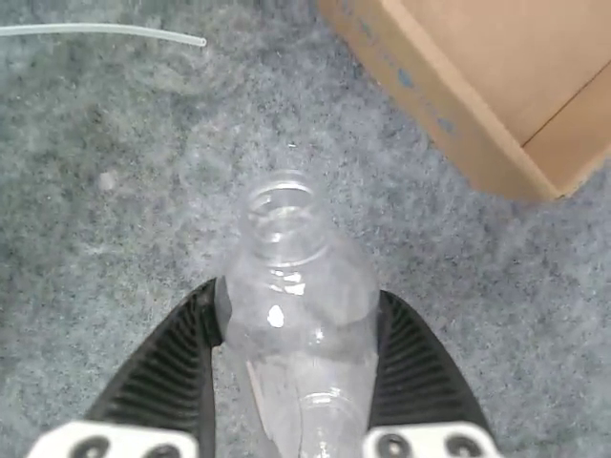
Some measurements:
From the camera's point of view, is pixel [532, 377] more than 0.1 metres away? Yes
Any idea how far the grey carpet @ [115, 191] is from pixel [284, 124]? ~0.078 metres
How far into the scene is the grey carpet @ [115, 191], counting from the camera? ~0.187 metres
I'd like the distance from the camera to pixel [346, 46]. ~0.185 metres
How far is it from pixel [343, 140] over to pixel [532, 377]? ~0.148 metres
